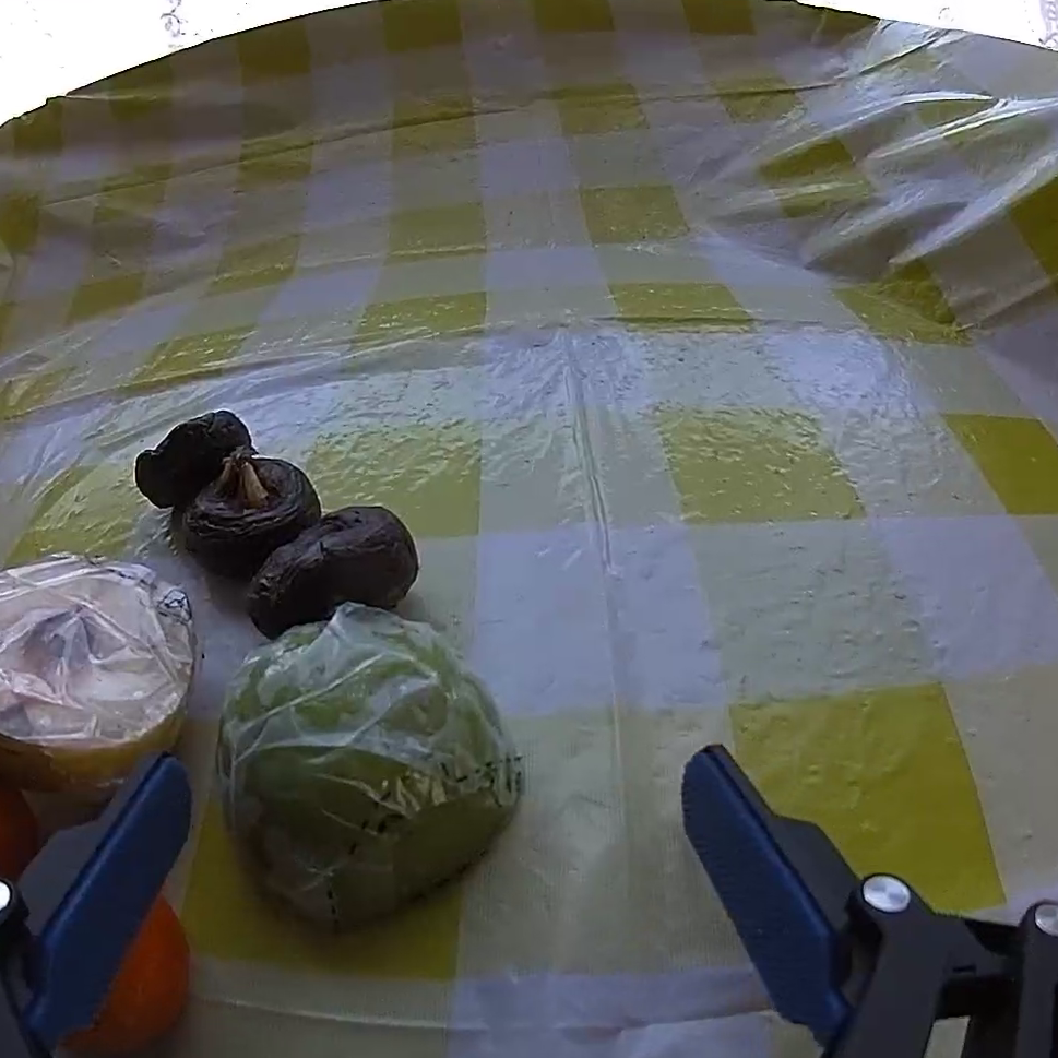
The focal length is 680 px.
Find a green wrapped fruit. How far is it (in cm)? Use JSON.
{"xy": [364, 771], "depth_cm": 10.6}
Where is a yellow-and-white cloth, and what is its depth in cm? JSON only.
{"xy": [769, 351], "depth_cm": 22.9}
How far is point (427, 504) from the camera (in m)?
0.194
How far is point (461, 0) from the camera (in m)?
0.364
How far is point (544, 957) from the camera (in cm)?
10.6
